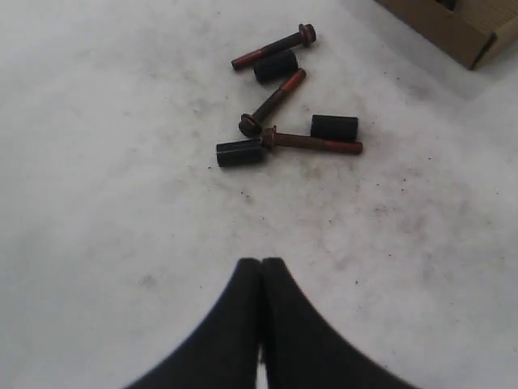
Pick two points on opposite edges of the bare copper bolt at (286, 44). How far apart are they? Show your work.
Real size: about 7.2 cm
Edge pixels: (238, 70), (314, 30)
Apparent size = sqrt((314 - 238)^2 + (70 - 30)^2) = 86 px
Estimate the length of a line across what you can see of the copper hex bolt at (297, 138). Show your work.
Real size: about 7.4 cm
Edge pixels: (261, 136), (361, 144)
Apparent size = sqrt((361 - 261)^2 + (144 - 136)^2) = 100 px
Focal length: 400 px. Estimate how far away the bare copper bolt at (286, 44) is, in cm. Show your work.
Depth = focal length * real size / apparent size = 400 * 7.2 / 86 = 33.5 cm
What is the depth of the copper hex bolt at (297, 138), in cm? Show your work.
Depth = focal length * real size / apparent size = 400 * 7.4 / 100 = 29.6 cm
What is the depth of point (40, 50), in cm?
37.0
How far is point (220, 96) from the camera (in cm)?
33.2
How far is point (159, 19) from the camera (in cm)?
37.5
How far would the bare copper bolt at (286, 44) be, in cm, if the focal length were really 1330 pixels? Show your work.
Depth = focal length * real size / apparent size = 1330 * 7.2 / 86 = 111.3 cm
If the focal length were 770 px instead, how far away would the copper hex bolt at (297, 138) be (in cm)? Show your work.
Depth = focal length * real size / apparent size = 770 * 7.4 / 100 = 57.0 cm
